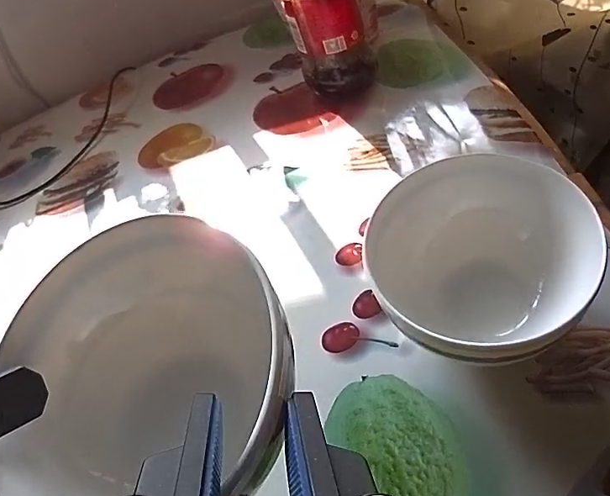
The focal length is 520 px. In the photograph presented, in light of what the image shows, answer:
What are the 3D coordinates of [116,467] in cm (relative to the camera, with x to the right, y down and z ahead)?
(-6.1, 7.3, 15.2)

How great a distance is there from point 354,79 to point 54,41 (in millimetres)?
410

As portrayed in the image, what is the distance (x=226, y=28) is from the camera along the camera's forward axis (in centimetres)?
60.5

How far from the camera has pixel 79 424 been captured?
0.160 m

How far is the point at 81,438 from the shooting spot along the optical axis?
0.157 m

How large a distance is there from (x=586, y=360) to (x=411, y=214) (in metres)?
0.117

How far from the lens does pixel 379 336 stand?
27.1 cm

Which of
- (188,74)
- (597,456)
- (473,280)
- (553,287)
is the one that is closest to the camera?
(597,456)

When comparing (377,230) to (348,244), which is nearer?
(377,230)

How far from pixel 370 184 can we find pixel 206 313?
0.210 metres

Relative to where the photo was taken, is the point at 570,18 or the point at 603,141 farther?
the point at 603,141

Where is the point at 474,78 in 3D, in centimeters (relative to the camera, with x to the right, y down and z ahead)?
(14.4, -14.1, 40.1)

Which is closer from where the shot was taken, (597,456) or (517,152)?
(597,456)

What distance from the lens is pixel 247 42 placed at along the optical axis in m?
0.563

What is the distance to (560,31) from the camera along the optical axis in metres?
0.444

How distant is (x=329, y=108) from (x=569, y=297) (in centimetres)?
27.6

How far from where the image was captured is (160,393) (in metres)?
0.165

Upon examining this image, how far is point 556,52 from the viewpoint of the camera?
45.6 cm

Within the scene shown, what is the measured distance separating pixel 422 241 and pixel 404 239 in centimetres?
1.1

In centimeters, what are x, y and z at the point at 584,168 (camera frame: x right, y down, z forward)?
(29.3, -8.5, 47.9)

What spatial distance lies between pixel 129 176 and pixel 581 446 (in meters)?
0.404

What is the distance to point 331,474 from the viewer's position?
87 millimetres

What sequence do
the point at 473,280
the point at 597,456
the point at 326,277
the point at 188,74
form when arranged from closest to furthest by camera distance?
the point at 597,456, the point at 473,280, the point at 326,277, the point at 188,74
